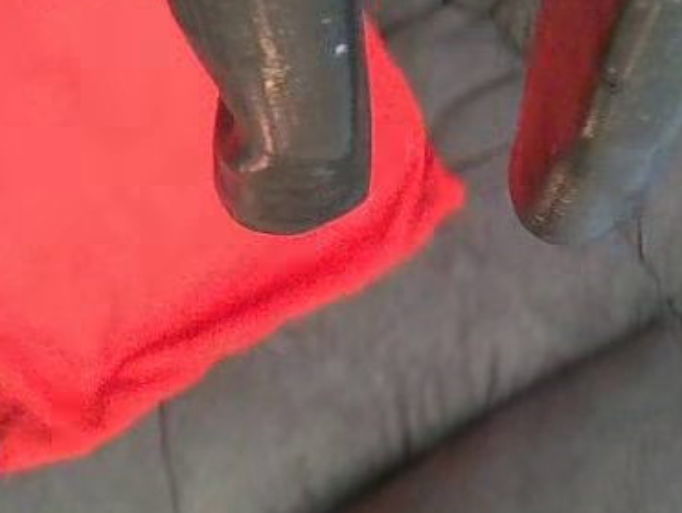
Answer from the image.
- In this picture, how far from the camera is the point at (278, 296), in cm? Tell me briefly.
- Along the camera's viewing axis, the point at (278, 296) is 52.5 cm out.
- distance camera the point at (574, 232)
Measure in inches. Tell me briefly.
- Along the camera's viewing axis, the point at (574, 232) is 3.6 in out.
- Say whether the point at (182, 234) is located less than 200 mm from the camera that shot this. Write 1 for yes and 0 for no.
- 0
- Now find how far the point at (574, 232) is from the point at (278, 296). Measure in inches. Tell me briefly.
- The point at (574, 232) lies at a distance from the point at (278, 296) of about 17.3 in.
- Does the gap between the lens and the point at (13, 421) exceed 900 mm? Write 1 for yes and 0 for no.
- 0
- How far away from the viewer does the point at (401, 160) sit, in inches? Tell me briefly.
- From the lens, the point at (401, 160) is about 20.6 in away.
